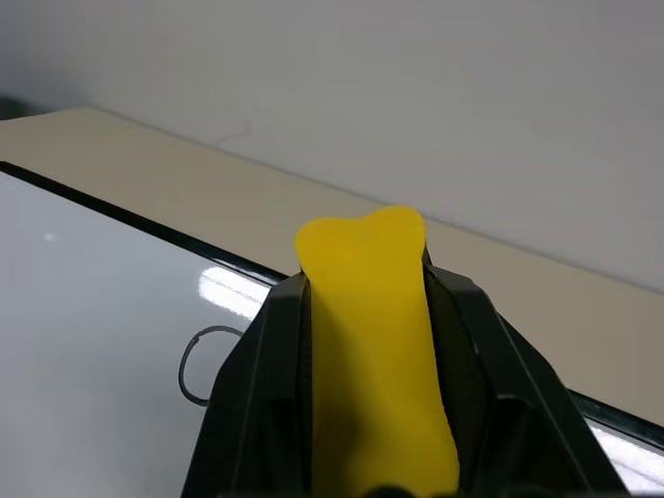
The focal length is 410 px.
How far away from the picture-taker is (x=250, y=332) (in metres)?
0.073

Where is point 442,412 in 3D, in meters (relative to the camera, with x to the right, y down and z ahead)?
(0.022, 0.031, 0.078)

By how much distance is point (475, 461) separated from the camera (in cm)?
6.5

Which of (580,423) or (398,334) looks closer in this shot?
(580,423)

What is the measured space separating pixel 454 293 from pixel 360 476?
0.126 feet

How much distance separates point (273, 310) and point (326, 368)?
0.059 ft

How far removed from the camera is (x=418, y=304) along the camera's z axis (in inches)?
3.53

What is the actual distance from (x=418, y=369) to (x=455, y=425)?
0.013m

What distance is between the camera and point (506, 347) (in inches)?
2.63

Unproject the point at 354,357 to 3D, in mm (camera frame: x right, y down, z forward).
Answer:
(6, 22, 84)

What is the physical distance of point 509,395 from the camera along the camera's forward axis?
0.061m

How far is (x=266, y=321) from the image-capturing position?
7.4 centimetres

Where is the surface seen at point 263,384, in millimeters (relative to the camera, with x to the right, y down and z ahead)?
(-10, 21, 63)

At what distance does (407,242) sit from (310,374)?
41 mm

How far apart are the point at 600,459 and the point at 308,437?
4.2cm

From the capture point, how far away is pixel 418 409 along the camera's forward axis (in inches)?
3.10

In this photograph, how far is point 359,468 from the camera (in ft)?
0.246

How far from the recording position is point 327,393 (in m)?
0.081

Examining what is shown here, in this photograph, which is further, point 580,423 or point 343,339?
point 343,339
